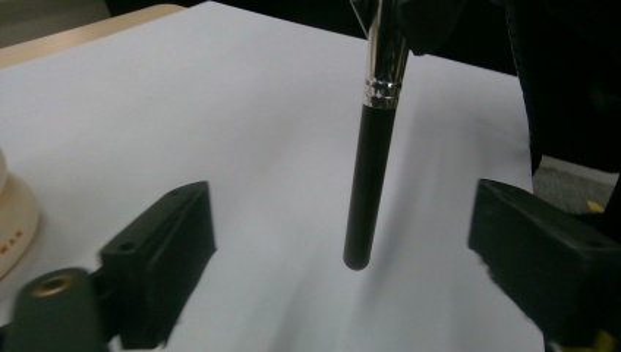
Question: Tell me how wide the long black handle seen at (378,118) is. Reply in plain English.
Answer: Edge to edge, the long black handle seen at (378,118) spans 1.0 centimeters.

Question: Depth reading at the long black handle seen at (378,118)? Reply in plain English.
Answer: The range from the camera to the long black handle seen at (378,118) is 10.6 centimeters.

